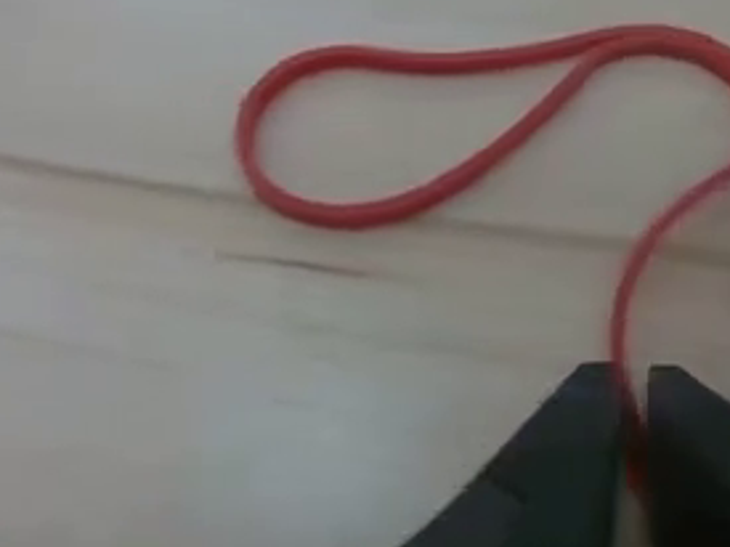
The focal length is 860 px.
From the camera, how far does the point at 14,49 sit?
126 mm

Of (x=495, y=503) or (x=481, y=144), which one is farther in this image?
(x=481, y=144)

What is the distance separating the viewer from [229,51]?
0.123 meters

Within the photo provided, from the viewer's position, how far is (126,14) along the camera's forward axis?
0.128 m

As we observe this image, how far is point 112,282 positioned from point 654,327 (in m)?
0.065

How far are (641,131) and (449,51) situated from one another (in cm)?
2.9

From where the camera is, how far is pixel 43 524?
0.101 meters

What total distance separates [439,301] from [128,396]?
0.037 meters

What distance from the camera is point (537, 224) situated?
0.359 ft

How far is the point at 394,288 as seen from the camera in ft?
0.354

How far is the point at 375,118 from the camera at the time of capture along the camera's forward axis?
0.118 m

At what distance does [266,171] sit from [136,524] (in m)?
0.044

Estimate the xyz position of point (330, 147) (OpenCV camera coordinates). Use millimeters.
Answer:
(-4, -17, 116)

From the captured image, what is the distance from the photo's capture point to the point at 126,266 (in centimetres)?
11.1

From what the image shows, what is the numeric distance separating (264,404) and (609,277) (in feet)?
0.144

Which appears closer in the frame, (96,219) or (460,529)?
(460,529)

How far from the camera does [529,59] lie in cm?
11.9

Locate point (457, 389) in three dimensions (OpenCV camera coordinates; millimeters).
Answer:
(11, 14, 102)

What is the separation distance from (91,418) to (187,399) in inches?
0.40

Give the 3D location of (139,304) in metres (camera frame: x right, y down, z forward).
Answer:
(-0.026, 0.003, 0.109)

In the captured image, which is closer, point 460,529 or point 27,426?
point 460,529
